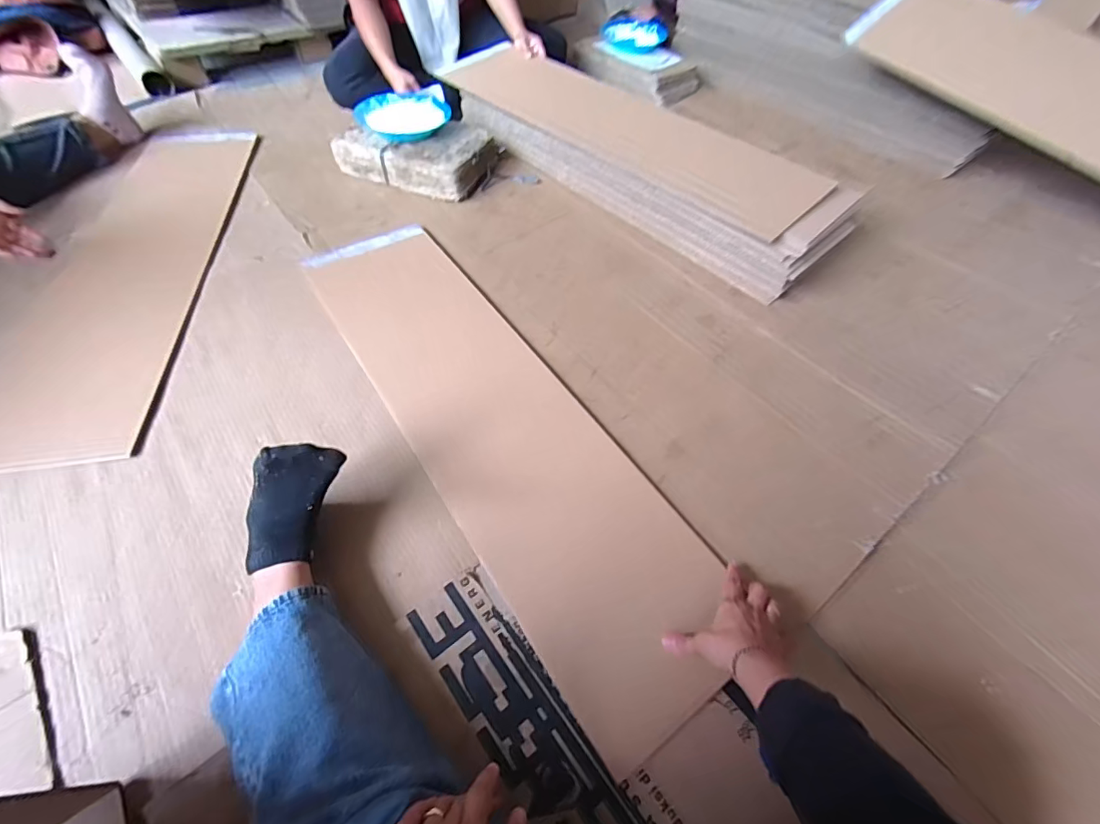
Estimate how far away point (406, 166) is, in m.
1.105
